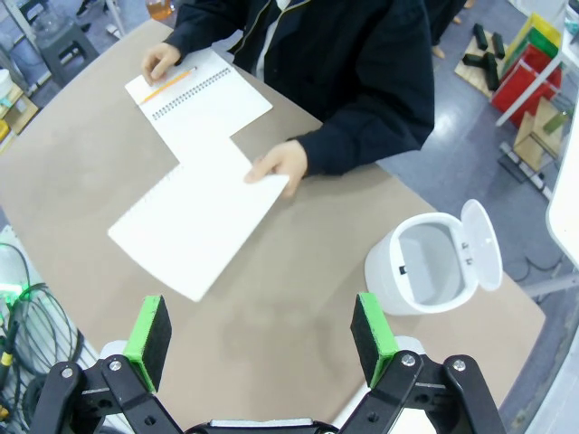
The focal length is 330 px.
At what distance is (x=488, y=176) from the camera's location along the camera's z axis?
1591 millimetres

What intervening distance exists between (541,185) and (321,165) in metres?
1.80

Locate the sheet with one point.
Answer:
(194,222)

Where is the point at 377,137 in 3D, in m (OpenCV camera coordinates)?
(0.145, -0.145, 0.519)

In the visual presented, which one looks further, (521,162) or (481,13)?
(481,13)

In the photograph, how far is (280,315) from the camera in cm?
51.1

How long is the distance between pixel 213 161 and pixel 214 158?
0.01 meters

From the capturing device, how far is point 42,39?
4.226ft

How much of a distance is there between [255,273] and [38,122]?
2.131 feet

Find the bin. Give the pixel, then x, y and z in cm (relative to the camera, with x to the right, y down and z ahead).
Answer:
(434, 267), at (24.3, 7.0, 51.3)

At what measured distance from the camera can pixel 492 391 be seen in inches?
18.59

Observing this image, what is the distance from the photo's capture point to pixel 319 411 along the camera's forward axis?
46.6 centimetres

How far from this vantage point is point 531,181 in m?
1.60

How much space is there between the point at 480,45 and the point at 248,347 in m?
2.52

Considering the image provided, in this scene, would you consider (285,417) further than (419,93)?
No

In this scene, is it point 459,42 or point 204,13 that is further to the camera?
point 459,42

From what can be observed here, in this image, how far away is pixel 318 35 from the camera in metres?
0.50

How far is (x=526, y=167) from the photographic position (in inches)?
63.06

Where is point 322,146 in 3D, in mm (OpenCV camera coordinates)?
(51, -124, 505)
